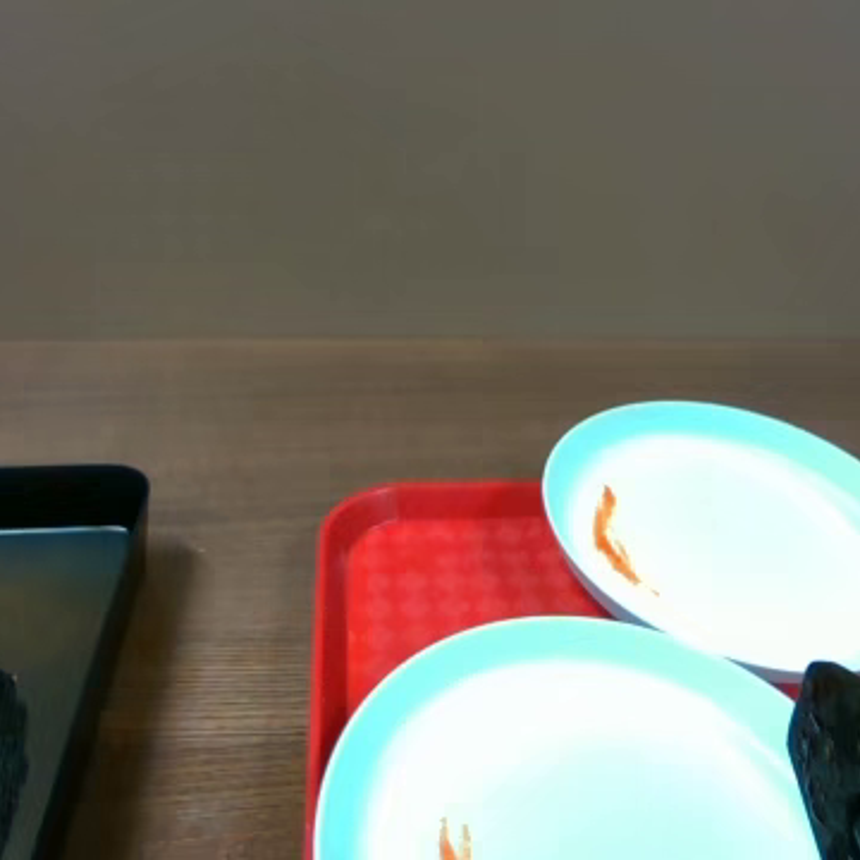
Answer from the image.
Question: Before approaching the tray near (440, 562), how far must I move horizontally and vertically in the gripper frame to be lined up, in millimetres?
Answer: To line the gripper up with the tray near (440, 562) in its own frame, it should move 16 millimetres to the right and 151 millimetres down.

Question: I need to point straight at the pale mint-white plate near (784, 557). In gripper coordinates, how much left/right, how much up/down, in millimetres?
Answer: Shift 186 millimetres to the right and 151 millimetres down.

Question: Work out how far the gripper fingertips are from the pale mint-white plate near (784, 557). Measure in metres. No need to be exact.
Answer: Looks like 0.34 metres.

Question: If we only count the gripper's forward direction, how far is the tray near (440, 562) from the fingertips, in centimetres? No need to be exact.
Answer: 24 centimetres in the pointing direction.

